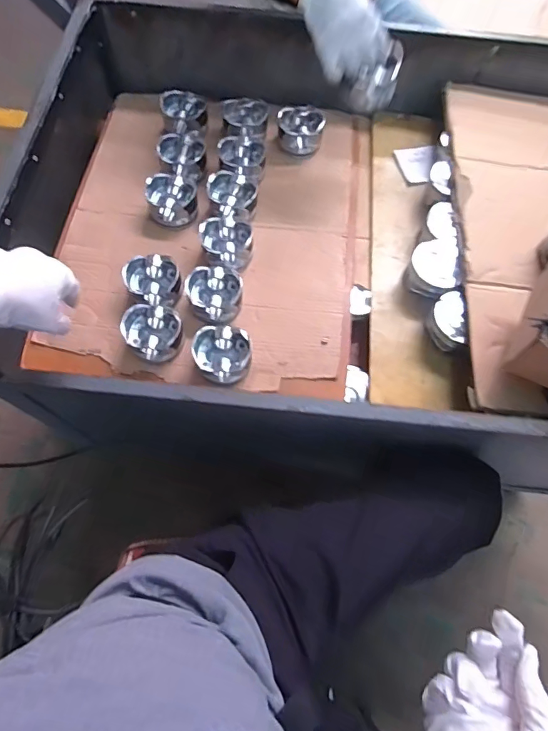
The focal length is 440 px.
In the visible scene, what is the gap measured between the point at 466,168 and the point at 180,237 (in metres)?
0.504

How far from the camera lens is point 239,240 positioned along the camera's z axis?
2.401 feet

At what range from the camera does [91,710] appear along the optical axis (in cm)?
19.5

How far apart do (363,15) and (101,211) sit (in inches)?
19.82

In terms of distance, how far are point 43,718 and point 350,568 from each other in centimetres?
39.6

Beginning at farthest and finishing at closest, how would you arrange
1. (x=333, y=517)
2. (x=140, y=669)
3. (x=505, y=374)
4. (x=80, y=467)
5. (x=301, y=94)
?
(x=80, y=467) → (x=301, y=94) → (x=505, y=374) → (x=333, y=517) → (x=140, y=669)

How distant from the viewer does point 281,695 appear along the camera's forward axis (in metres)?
0.395

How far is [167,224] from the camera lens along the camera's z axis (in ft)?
2.493

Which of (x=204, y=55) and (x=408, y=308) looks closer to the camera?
(x=408, y=308)

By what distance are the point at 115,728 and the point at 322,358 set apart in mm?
539

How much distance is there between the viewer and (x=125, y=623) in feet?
1.035

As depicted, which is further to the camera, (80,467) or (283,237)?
(80,467)

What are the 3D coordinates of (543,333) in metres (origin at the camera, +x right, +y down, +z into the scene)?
(0.304, -0.036, 0.495)

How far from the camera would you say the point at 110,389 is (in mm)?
502

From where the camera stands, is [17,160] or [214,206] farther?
[214,206]

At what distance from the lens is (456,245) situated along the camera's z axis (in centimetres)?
70.5

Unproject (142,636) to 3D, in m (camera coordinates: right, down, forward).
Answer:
(-0.087, 0.179, 0.291)

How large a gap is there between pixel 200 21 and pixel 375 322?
62.7 cm

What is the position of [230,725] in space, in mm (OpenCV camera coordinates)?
(-23, 188, 229)

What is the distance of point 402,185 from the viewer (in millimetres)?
807

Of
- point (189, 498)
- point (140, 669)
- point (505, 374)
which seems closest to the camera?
point (140, 669)

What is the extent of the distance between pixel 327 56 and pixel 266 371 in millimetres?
469

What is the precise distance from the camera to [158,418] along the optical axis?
1121 mm
